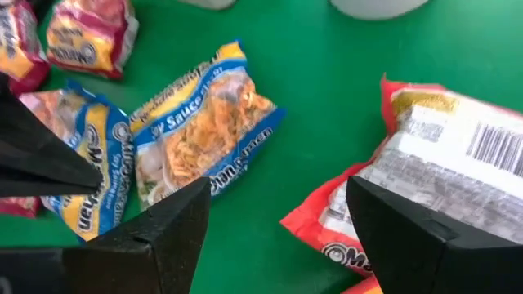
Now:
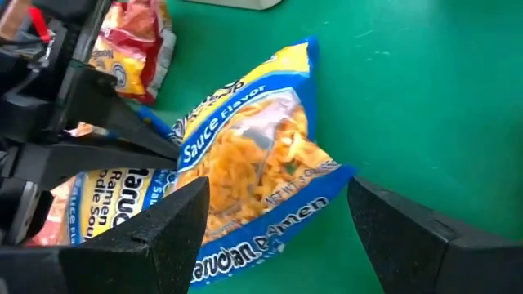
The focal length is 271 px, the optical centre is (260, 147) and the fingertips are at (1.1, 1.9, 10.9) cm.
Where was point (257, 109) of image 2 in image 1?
[222, 82]
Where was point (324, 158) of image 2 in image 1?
[268, 103]
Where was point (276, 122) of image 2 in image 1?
[237, 87]
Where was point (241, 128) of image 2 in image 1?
[216, 94]
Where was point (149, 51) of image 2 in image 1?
[116, 34]
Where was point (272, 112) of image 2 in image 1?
[233, 82]
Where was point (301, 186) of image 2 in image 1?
[257, 121]
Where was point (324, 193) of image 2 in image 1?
[270, 125]
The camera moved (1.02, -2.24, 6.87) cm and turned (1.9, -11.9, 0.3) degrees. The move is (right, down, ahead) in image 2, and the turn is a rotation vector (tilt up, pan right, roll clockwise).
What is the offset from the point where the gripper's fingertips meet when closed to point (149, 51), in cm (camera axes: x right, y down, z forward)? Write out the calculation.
Same point in image 1: (116, 34)
Lens distortion: small
Without the rotation = (116, 34) rotated by (-1.9, 11.9, -0.3) degrees = (183, 54)
Shift in x = 183 - 149 = 34 px
Pixels from centre = 183 - 260 = -77 px
Depth = (focal length * move right - pixels from centre * move ahead) / shift = (271 * 1.02 - (-77) * 6.87) / 34 = (276.42 - (-528.99)) / 34 = 805.41 / 34 = 23.7 cm
Right of the camera = (x - centre x) * depth / focal length = (149 - 260) * 23.7 / 271 = -9.7 cm
Down from the camera = (y - centre y) * depth / focal length = (51 - 147) * 23.7 / 271 = -8.4 cm
Offset = (right, down, depth) - fingertips = (-9.7, -8.4, 23.7) - (1.1, 1.9, 10.9) = (-10.8, -10.3, 12.8) cm
If I closed now, would that point be between the fingertips? no
